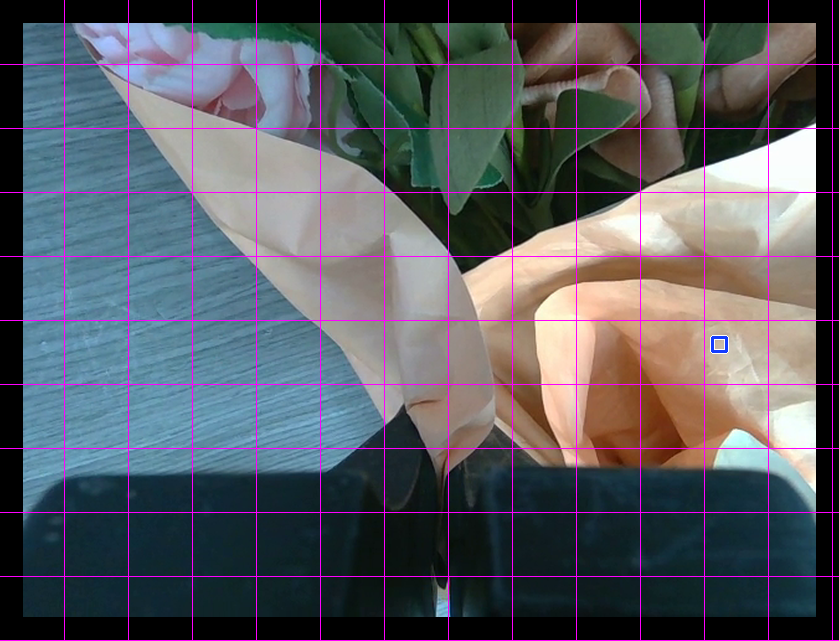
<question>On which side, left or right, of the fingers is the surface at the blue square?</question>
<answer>right</answer>
